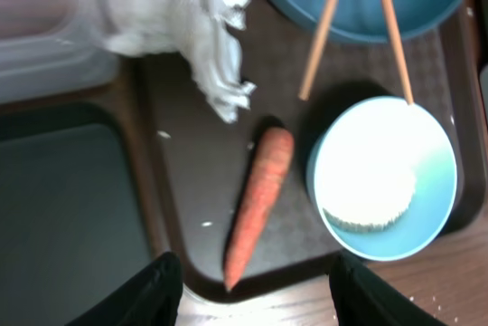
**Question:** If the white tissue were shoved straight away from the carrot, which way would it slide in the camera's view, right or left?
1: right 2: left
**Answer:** 2

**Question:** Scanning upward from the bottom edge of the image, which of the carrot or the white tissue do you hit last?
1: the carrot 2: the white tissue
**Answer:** 2

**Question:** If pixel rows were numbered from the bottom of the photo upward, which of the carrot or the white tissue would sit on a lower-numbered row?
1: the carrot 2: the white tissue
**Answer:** 1

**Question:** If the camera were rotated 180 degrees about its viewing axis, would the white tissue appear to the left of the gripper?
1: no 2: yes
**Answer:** 1

